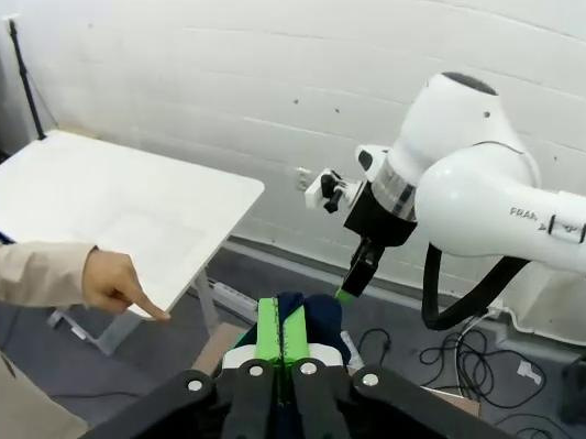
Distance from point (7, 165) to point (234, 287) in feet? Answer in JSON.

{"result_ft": 4.3}

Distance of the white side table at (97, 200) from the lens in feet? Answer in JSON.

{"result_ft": 4.0}

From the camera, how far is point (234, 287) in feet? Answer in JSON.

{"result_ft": 6.9}

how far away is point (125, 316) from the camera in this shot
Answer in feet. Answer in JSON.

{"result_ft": 5.9}

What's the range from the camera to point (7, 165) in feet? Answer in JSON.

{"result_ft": 4.6}

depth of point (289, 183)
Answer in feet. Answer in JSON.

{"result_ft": 6.1}

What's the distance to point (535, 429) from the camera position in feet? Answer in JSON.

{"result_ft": 4.5}

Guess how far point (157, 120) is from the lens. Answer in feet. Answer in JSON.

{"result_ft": 6.5}

